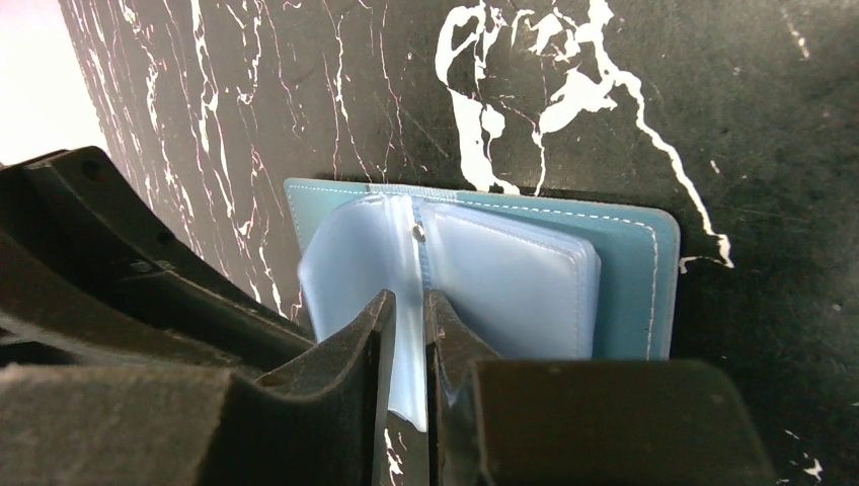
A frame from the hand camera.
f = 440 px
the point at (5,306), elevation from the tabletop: 4.2 in
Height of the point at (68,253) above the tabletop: 3.5 in
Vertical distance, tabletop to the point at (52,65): 0.8 in
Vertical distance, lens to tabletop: 3.8 in
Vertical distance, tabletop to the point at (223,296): 2.1 in
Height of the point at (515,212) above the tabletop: 0.0 in
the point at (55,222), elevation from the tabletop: 3.5 in
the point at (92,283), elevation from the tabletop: 3.4 in
